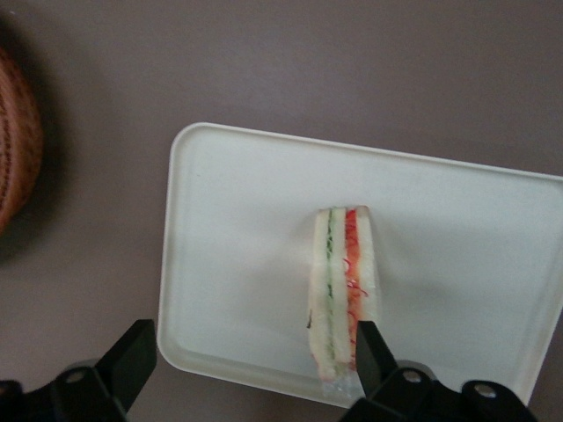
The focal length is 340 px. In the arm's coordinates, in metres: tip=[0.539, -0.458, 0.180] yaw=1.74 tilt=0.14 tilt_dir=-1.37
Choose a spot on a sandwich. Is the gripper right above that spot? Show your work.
Sandwich: at (344, 290)
Spot straight below the gripper: (296, 238)
Error right in the picture ≈ 0.045 m
Error up in the picture ≈ -0.027 m
Picture right, in the arm's axes = (cos(yaw), sin(yaw)) = (cos(1.74), sin(1.74)) = (-0.168, 0.986)
Picture up, in the arm's axes = (-sin(yaw), cos(yaw)) = (-0.986, -0.168)
Move = error right × picture right + error up × picture up = 0.045 × (-0.168, 0.986) + (-0.027) × (-0.986, -0.168) = (0.019, 0.049) m
Target = tip + move = (0.539, -0.458) + (0.019, 0.049) = (0.558, -0.409) m
Distance to move = √(0.019² + 0.049²) = 0.053 m
Lined up (within 0.02 m)? 0.053 ≥ 0.02, so no
